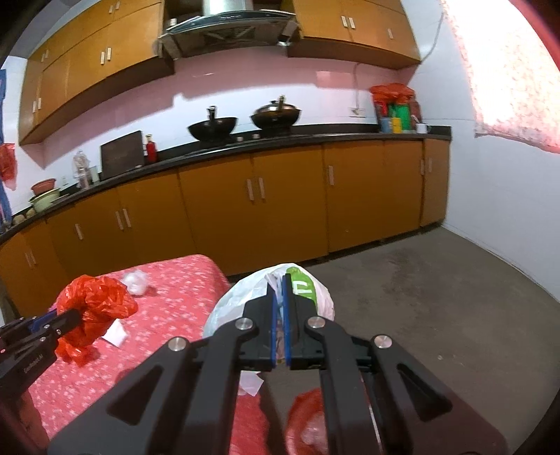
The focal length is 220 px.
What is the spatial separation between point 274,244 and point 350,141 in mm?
733

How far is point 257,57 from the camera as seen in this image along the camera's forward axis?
1.28 m

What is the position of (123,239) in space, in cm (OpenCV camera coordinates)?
(-90.2, 6.2, 100.7)

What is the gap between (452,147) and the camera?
47.87 inches

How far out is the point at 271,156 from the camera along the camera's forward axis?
1.04 m

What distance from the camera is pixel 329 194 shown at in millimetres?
1178

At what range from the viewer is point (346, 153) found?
1.11 m

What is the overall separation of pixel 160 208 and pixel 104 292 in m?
0.99

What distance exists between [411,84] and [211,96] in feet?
5.84

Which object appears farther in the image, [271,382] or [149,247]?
[149,247]

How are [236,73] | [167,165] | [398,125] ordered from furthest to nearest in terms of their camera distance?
[398,125] → [236,73] → [167,165]

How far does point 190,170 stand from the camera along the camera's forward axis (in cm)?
98.2

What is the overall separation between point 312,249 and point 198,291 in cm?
94.8

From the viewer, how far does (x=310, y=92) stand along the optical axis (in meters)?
1.46

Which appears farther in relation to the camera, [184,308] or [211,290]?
[211,290]

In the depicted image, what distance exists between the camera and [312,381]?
0.64m

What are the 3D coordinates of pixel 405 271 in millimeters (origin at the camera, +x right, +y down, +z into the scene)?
(761, 259, 1113)
